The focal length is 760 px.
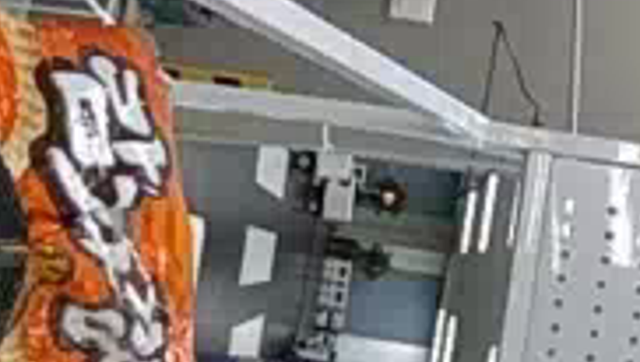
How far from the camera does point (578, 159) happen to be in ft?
1.696

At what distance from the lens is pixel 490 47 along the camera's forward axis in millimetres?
2183

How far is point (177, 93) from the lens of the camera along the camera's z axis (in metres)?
0.532

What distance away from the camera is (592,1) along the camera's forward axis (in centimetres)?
217.1

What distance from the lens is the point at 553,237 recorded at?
0.512m

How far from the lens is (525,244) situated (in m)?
0.512

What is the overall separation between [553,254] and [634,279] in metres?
0.054

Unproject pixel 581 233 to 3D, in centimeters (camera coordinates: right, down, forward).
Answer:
(17.2, 3.6, 51.1)

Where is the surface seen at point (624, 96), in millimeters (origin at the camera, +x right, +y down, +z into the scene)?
(821, -224, 2132)

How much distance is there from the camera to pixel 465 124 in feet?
1.609

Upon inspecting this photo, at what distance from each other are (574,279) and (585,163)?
0.077 meters

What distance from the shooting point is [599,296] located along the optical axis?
505 mm

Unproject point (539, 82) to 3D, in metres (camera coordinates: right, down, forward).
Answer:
(0.597, -0.264, 2.143)

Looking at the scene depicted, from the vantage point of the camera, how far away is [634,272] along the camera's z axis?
1.659 feet

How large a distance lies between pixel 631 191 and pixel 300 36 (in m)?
0.275
